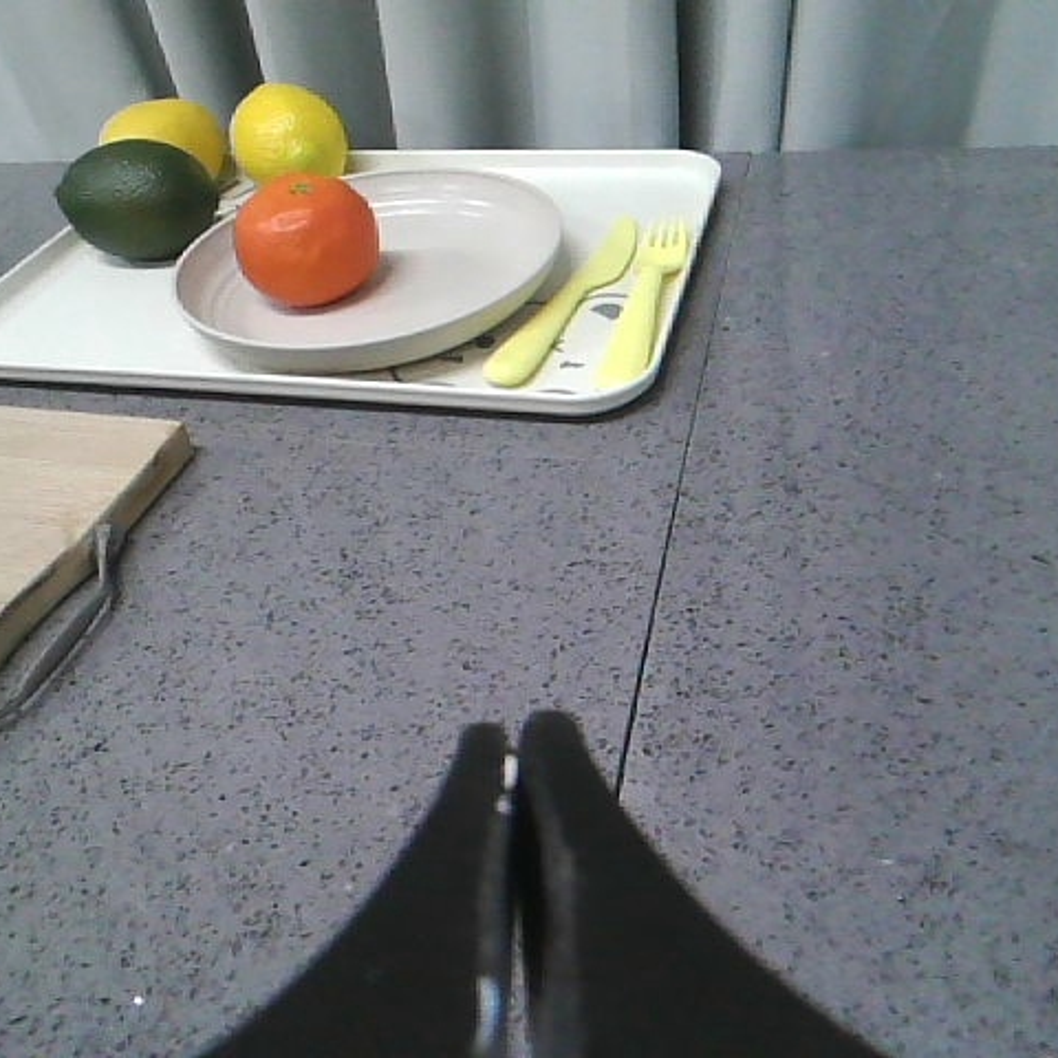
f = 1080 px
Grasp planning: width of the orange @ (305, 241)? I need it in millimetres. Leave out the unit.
69

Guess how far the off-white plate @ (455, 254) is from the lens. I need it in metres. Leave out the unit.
0.586

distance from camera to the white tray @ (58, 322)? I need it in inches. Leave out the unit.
22.9

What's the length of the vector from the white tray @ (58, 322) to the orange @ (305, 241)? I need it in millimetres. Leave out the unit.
157

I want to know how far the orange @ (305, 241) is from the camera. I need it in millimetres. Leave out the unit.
523

